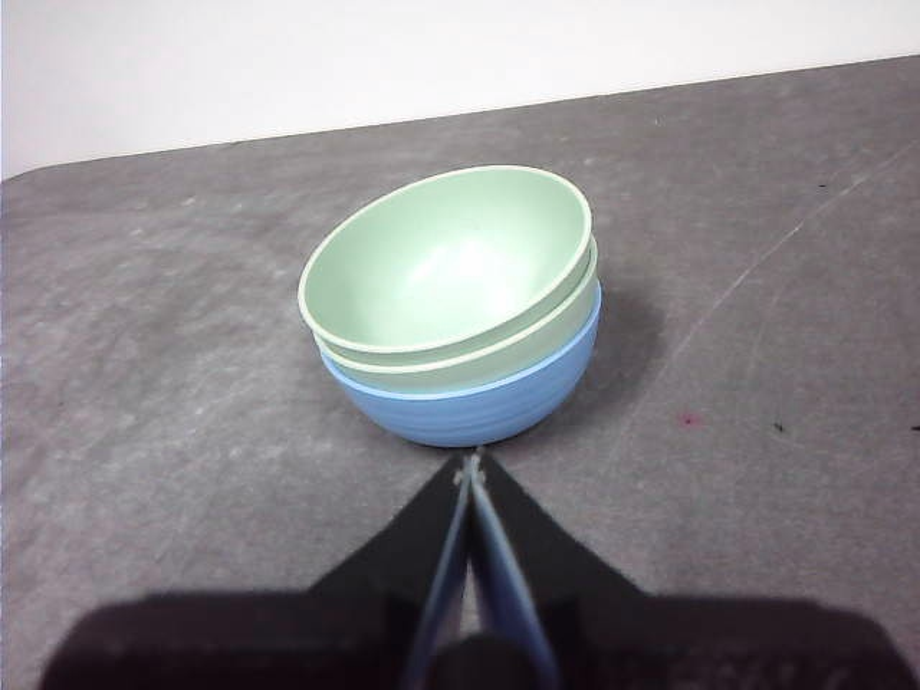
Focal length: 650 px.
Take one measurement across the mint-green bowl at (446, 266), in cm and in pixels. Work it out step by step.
Real size ≈ 12.8 cm
Edges: (302, 314), (590, 218)
Size in the image = √((590 − 302)² + (314 − 218)²) = 304 px
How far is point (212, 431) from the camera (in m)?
0.359
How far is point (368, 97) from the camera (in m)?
0.759
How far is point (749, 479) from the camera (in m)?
0.265
